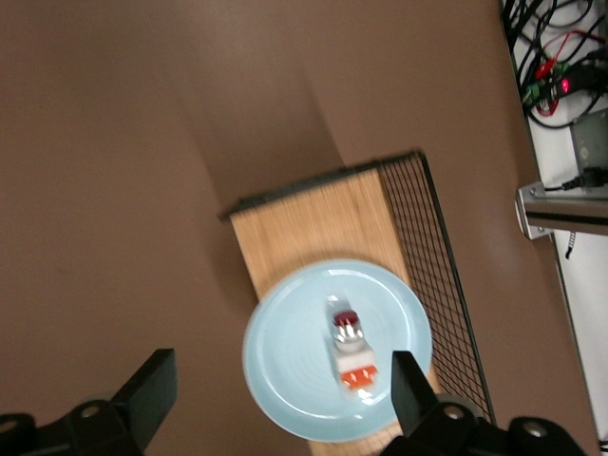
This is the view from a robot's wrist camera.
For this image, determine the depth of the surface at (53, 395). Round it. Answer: Roughly 50 cm
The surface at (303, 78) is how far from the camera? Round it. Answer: Roughly 50 cm
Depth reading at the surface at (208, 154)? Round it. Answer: Roughly 49 cm
